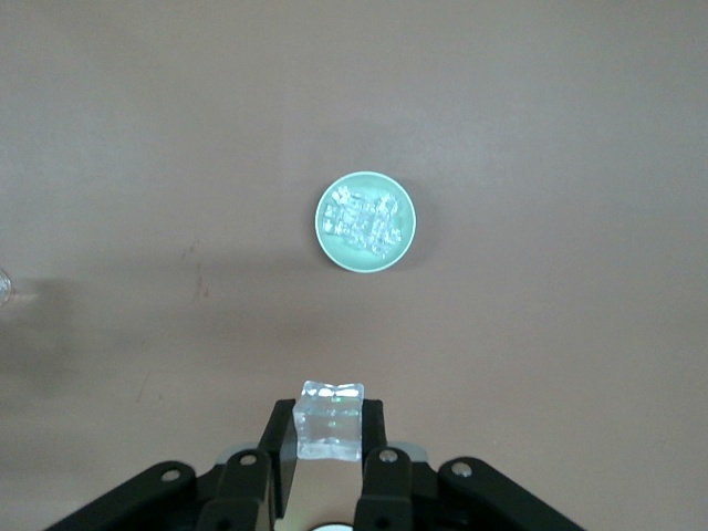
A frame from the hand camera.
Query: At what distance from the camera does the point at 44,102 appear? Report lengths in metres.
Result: Looks like 0.607 metres.
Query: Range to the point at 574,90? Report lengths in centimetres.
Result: I'd say 59.0 centimetres.
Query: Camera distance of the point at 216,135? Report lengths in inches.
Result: The point at 216,135 sits about 24.0 inches away.
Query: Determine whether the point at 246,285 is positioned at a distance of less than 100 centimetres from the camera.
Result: Yes.
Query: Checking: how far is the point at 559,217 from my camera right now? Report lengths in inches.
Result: Close to 24.4 inches.
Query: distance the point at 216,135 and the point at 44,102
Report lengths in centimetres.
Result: Close to 25.0 centimetres.
